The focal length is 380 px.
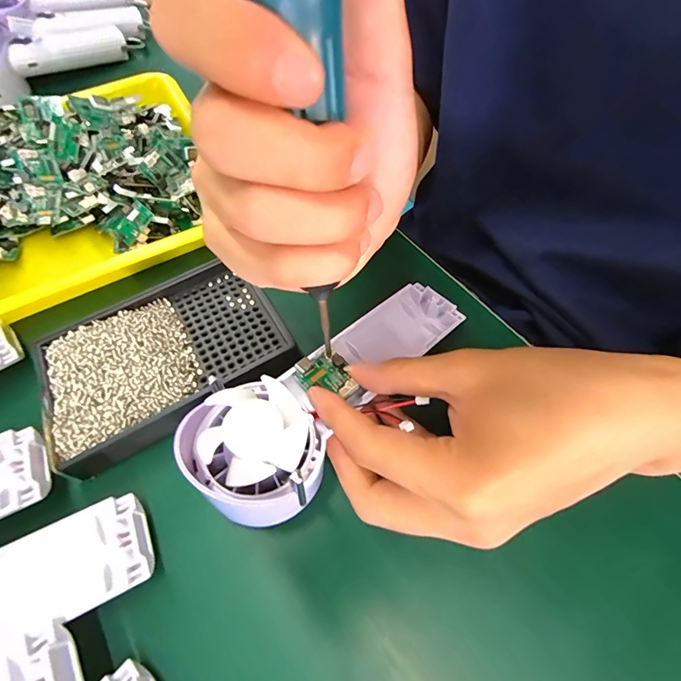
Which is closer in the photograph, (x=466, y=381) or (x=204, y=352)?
(x=466, y=381)

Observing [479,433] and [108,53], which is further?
[108,53]

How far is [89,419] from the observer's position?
0.21m

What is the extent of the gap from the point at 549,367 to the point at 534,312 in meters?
0.15

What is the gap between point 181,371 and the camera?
22.7 cm

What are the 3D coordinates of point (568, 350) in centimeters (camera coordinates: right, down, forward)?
(9.8, 0.4, 16.5)

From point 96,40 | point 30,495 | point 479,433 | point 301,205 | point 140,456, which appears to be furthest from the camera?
point 96,40

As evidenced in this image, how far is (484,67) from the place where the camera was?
21.9cm

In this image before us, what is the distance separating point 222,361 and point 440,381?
0.429ft

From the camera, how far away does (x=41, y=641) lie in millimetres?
150

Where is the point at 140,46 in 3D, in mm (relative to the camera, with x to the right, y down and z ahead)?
(-238, -350, 457)

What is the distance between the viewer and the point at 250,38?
0.09 m

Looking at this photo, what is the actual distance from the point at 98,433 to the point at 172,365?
2.00 inches

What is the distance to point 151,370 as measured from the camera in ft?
0.73

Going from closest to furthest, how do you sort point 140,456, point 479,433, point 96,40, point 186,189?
1. point 479,433
2. point 140,456
3. point 186,189
4. point 96,40

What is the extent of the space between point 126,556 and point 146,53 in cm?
54.4

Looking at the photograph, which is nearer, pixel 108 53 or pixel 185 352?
pixel 185 352

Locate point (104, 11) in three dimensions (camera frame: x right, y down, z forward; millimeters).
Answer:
(-280, -391, 457)

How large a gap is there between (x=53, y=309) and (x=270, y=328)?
0.16 m

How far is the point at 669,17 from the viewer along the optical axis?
0.16 meters

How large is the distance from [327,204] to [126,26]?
0.53 meters

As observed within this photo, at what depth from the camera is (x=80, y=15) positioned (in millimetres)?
445

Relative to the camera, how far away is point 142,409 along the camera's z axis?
0.21 m
